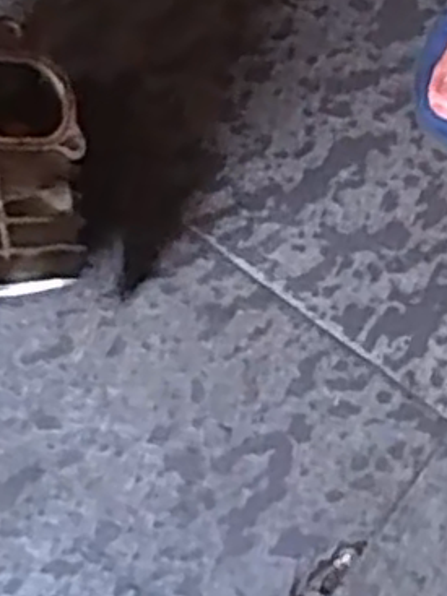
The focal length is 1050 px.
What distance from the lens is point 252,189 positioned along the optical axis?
54.3 centimetres

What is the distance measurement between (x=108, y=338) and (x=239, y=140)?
123mm

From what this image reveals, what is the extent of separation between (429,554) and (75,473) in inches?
6.95

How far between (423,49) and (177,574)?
11.56 inches

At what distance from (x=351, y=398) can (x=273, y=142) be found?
0.14 meters

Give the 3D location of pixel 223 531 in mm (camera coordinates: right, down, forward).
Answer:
(0, 113, 518)

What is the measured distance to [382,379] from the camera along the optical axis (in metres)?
0.52

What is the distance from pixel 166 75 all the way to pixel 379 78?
4.45 inches

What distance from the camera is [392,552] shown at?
1.678 feet

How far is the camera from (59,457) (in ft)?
1.74

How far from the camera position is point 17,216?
1.315ft

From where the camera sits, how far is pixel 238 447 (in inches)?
20.63

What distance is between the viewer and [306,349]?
528mm

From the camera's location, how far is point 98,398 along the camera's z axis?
1.745 ft

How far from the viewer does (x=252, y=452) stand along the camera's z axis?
523 mm

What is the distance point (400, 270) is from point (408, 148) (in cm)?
6.4

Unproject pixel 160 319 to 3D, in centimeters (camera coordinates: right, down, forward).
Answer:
(-3.2, 1.0, 53.5)

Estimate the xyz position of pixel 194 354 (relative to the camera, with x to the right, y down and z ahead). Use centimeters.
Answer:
(-1.4, 2.8, 53.2)
